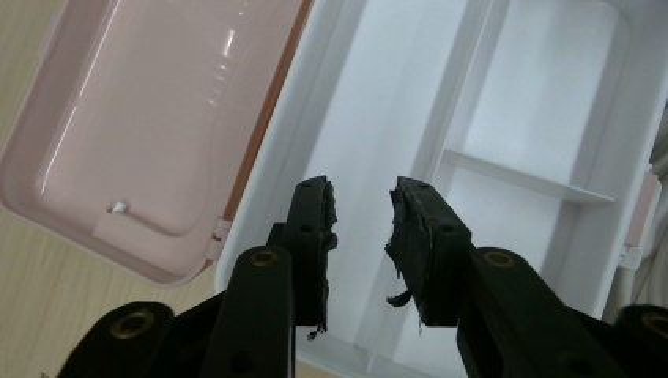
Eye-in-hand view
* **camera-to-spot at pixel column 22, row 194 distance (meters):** 0.213
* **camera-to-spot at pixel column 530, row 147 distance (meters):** 0.170
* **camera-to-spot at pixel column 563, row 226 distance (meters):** 0.164
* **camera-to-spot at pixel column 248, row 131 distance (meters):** 0.192
